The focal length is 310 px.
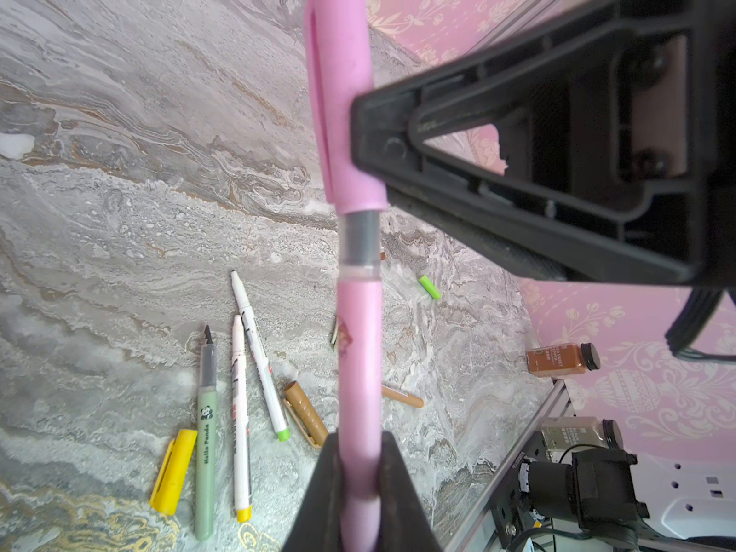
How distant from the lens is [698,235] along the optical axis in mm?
67

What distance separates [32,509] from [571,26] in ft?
0.914

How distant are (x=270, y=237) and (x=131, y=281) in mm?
114

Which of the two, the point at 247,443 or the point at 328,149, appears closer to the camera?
the point at 328,149

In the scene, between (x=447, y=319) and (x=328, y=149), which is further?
(x=447, y=319)

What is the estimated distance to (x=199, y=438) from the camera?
0.659ft

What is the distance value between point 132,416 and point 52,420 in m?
0.035

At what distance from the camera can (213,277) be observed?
0.243 m

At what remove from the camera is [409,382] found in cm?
36.3

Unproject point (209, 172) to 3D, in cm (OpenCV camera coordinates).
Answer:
(-13.7, -8.4, 26.4)

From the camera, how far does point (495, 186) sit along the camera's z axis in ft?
0.239

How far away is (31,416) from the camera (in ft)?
0.523

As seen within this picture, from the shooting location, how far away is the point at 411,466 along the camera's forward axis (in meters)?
0.330

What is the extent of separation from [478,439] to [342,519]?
40.8 cm

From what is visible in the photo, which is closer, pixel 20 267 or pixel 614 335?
pixel 20 267

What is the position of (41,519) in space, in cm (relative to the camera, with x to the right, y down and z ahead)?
(-16.3, 11.3, 15.3)

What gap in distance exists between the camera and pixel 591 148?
0.079 m

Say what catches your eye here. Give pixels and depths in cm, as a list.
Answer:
- green pen [206, 430]: 20.2 cm
- pink pen [357, 364]: 7.7 cm
- tan cap [305, 413]: 25.3 cm
- yellow cap [174, 470]: 18.6 cm
